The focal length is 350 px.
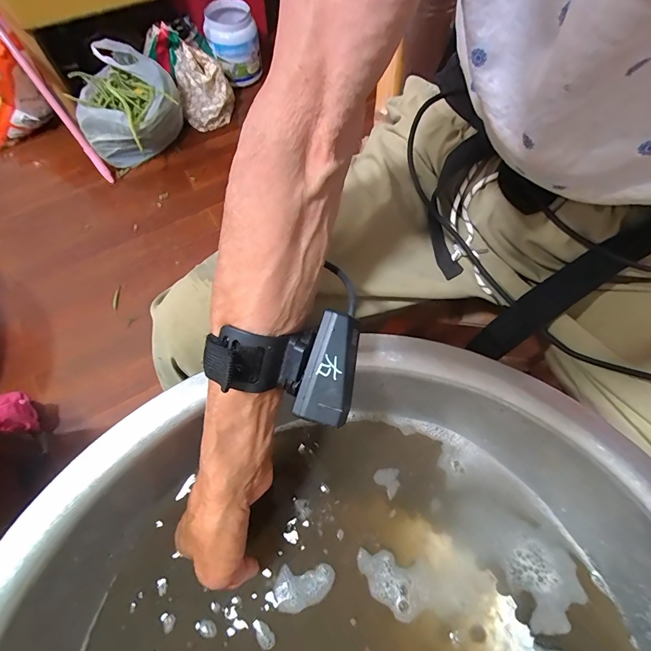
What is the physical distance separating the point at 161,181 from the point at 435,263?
0.80m

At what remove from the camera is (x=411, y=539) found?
0.28 metres

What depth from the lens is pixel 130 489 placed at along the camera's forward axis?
0.816ft

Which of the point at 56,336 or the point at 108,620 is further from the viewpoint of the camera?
the point at 56,336

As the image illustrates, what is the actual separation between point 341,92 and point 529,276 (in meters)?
0.28

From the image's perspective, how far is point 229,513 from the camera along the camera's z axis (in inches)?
8.48

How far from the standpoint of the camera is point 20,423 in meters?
0.60

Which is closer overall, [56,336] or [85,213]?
[56,336]

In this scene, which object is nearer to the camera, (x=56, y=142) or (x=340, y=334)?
(x=340, y=334)

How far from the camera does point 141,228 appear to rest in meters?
0.83

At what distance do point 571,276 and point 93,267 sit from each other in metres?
0.86

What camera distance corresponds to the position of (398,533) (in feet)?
0.93

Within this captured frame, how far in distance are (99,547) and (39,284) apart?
0.70 meters

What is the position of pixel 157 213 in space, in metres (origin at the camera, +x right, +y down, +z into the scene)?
(-0.405, -0.270, 0.857)

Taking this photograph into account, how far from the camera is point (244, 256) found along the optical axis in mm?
192

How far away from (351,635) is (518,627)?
123 mm

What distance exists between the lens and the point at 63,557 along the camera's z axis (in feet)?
0.74

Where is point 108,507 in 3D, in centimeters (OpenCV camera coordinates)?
(-14.7, 12.4, 24.0)

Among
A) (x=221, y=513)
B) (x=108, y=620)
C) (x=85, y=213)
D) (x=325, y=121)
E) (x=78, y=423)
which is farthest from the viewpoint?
(x=85, y=213)

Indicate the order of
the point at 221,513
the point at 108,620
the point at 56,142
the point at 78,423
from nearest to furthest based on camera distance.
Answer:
the point at 221,513, the point at 108,620, the point at 78,423, the point at 56,142

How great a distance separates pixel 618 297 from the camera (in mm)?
327

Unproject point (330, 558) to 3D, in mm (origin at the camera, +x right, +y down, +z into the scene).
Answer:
(4, 182, 276)

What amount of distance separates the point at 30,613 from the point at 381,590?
22.9 cm
